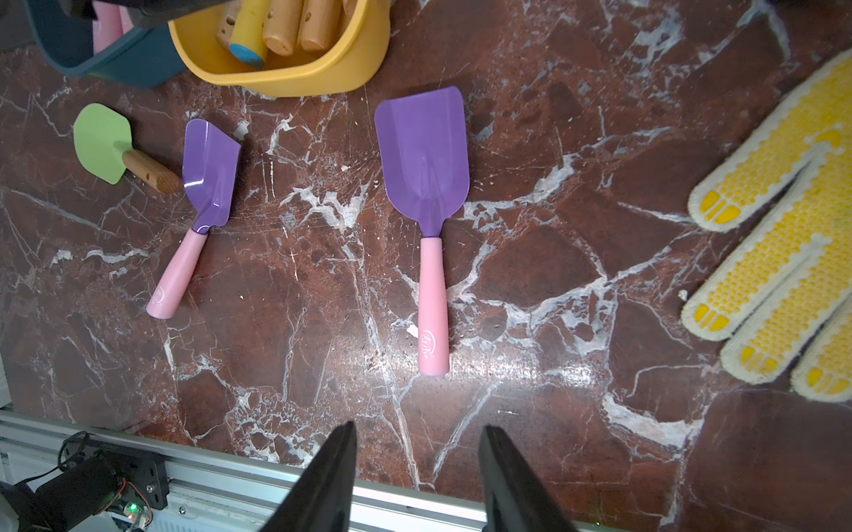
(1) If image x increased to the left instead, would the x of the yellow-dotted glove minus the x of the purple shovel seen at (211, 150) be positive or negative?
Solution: negative
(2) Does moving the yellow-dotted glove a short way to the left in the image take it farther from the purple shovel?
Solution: no
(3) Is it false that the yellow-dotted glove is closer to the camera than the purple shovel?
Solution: no
